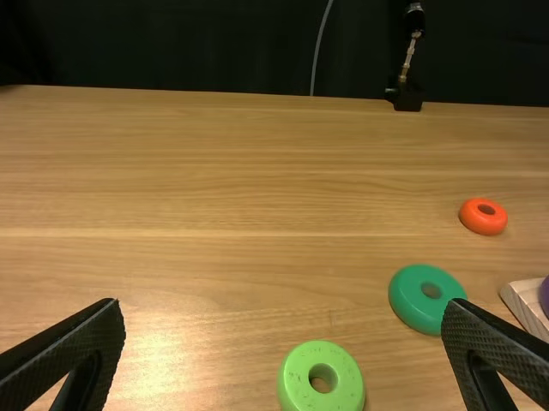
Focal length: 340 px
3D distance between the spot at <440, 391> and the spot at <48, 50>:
790mm
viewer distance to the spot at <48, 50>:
625mm
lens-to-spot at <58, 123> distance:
455mm
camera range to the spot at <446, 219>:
349mm
